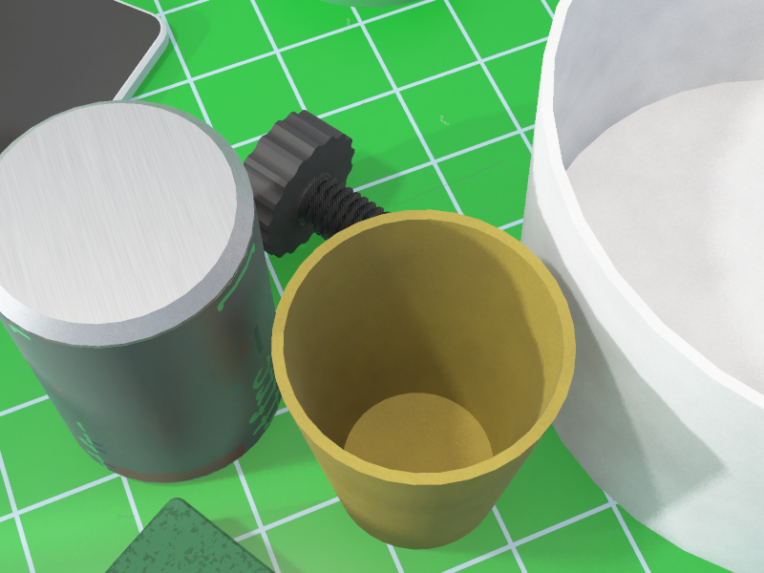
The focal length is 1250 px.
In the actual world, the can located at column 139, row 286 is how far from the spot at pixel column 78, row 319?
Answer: That's roughly 17mm.
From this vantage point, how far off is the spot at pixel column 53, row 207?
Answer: The spot at pixel column 53, row 207 sits about 320mm away.
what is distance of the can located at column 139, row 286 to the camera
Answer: It's roughly 309mm from the lens.
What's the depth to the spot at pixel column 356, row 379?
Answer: Looks like 388mm.
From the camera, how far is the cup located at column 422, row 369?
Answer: It's about 398mm away.
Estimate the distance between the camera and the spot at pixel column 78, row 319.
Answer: Estimated at 305mm.
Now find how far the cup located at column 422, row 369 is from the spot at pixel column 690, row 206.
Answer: 119mm
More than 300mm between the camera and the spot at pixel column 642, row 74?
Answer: yep
